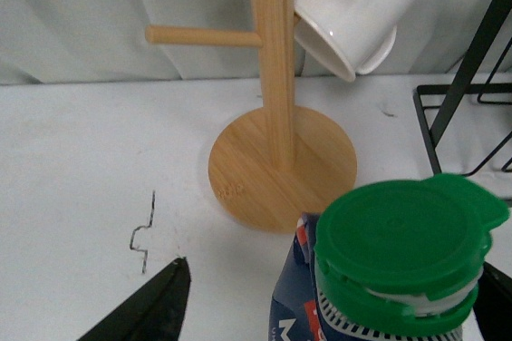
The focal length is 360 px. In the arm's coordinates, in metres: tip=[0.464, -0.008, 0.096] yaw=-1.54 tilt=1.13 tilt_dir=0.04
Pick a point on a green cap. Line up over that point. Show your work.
Green cap: pixel (400, 242)
Where the gripper would land: (321, 261)
Error right in the image ≈ 0.010 m
Error up in the image ≈ -0.013 m (measured in the arm's xy plane; from this camera angle, the point appears above the landing spot)
Image right, in the arm's axes = (cos(yaw), sin(yaw)) = (cos(-1.54), sin(-1.54)) = (0.031, -1.000)
Image up, in the arm's axes = (-sin(yaw), cos(yaw)) = (1.000, 0.031)
Move = error right × image right + error up × image up = 0.010 × (0.031, -1.000) + (-0.013) × (1.000, 0.031) = (-0.013, -0.010) m
Goal = tip + move = (0.464, -0.008) + (-0.013, -0.010) = (0.451, -0.018) m
Length of the move = √((-0.013)² + (-0.010)²) = 0.016 m
Already lined up (within 0.02 m)? 0.016 < 0.02, so yes
